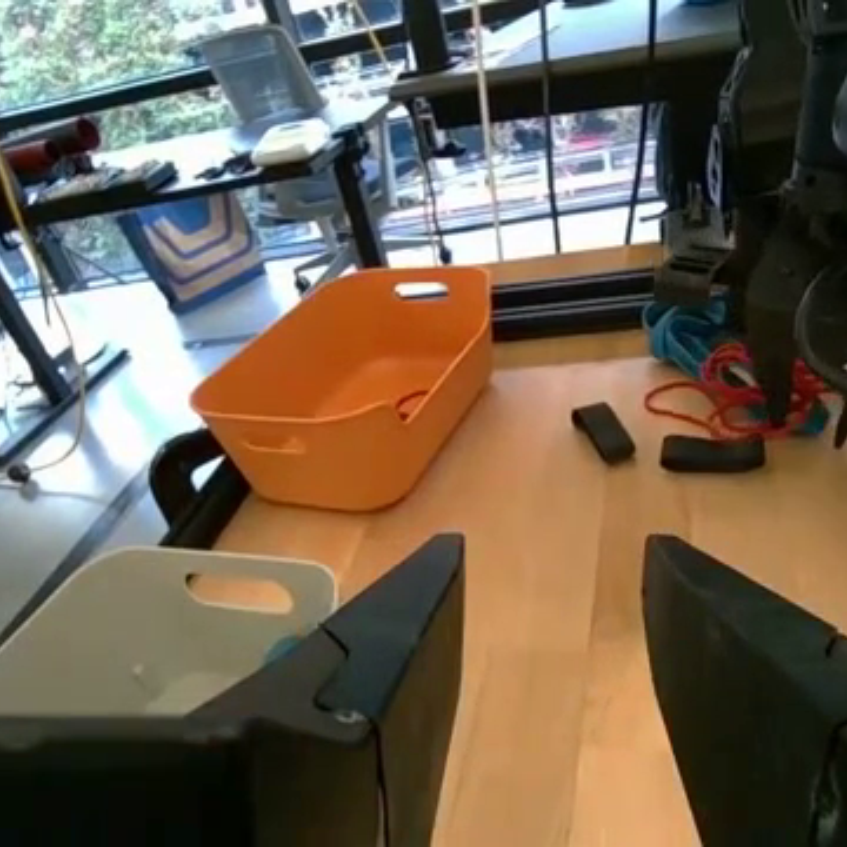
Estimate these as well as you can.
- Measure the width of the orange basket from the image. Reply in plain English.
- From the image, the width of the orange basket is estimated at 21.4 cm.
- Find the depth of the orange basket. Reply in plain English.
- The orange basket has a depth from the camera of 59.3 cm.
